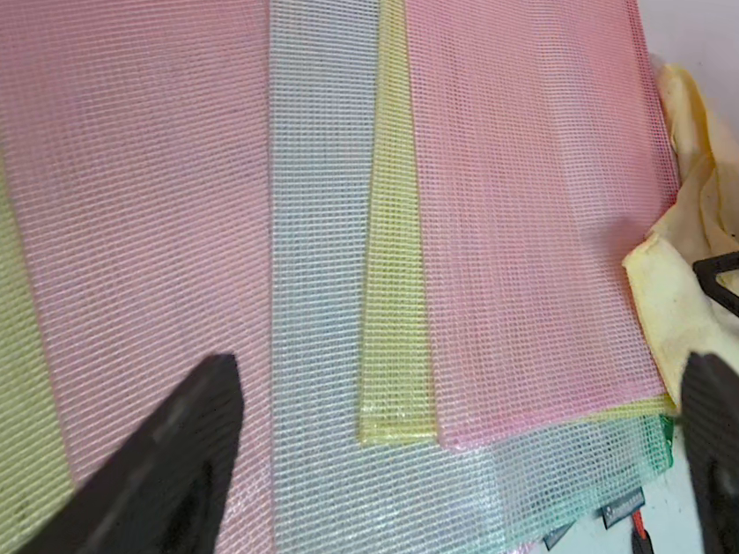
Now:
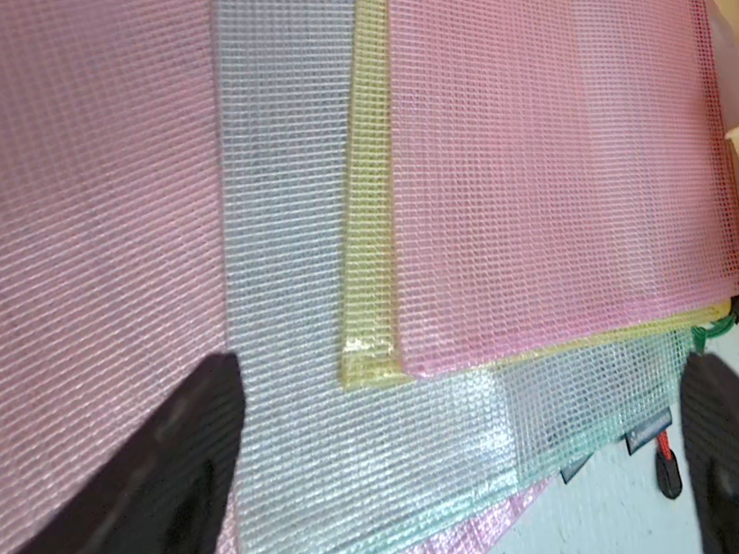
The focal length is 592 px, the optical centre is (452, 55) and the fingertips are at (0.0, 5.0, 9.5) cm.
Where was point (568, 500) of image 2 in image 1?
out of view
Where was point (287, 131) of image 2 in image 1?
[321, 230]
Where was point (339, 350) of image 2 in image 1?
[357, 411]
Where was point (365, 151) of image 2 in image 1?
[381, 250]
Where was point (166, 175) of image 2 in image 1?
[231, 262]
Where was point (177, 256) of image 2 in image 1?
[237, 326]
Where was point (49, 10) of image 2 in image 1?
[158, 136]
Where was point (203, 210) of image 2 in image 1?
[257, 290]
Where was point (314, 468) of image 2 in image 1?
[336, 511]
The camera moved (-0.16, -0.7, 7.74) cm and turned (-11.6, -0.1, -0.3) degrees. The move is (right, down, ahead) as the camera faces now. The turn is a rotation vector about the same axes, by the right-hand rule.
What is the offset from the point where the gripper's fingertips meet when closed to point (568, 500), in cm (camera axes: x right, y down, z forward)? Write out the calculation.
Same point in image 1: out of view, so can't triangulate
Depth ≈ 25.8 cm
Right of the camera ≈ 5.1 cm
Down from the camera ≈ 18.2 cm
Offset = (right, down, depth) − fingertips = (5.1, 18.2, 25.8) − (0.0, 5.0, 9.5) = (5.1, 13.2, 16.3) cm
If I closed now, would that point be between the fingertips? no
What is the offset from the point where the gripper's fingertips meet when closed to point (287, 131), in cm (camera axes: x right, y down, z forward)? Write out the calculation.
Same point in image 1: (321, 230)
Lens distortion: small
Without the rotation = (321, 230) rotated by (11.6, 0.1, 0.3) degrees = (326, 105)
Parallax in x = 326 − 287 = 39 px
Pixels from centre = 326 − 452 = -126 px
Depth = (focal length × move right − pixels from centre × move ahead) / parallax = (592 × (-0.16) − (-126) × 7.74) / 39 = (-94.72 − (-975.24)) / 39 = 880.52 / 39 = 22.6 cm
Right of the camera ≈ -6.3 cm
Down from the camera ≈ 2.7 cm
Offset = (right, down, depth) − fingertips = (-6.3, 2.7, 22.6) − (0.0, 5.0, 9.5) = (-6.3, -2.3, 13.1) cm
If I closed now, would that point be between the fingertips? no
